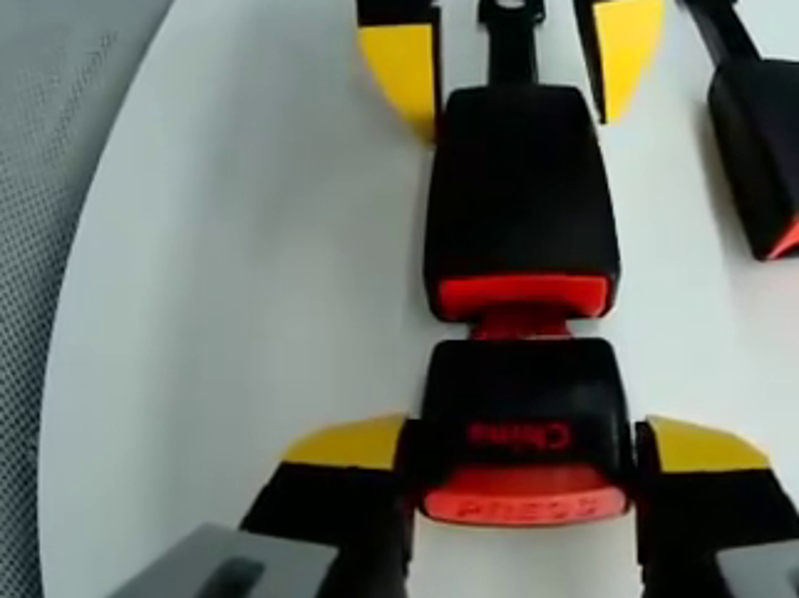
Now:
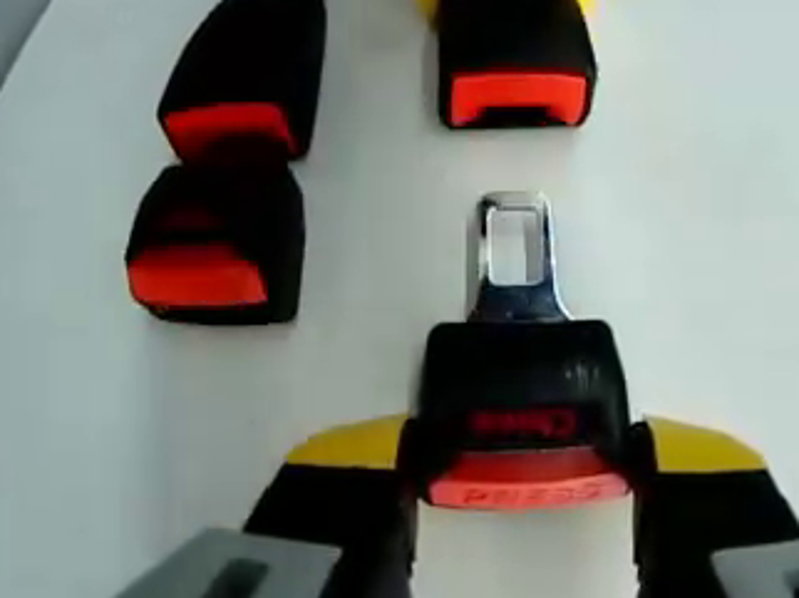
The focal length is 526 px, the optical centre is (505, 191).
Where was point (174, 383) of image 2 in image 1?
[497, 591]
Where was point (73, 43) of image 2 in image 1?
[191, 129]
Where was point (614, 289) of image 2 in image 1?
out of view
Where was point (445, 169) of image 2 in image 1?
[761, 311]
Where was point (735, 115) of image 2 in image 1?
out of view
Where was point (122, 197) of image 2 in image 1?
[350, 364]
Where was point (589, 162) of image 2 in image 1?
out of view
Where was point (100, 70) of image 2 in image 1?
[251, 174]
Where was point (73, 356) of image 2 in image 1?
hidden
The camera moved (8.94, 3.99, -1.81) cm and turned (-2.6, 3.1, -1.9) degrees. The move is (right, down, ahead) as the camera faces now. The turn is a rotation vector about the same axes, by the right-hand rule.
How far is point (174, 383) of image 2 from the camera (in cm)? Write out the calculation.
Match in image 1: (497, 591)
Lens distortion: too large to triangulate
Depth by eye ≈ 12.9 cm
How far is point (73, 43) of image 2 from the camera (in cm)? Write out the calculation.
Match in image 1: (191, 129)
Lens distortion: too large to triangulate
Depth by eye ≈ 20.1 cm
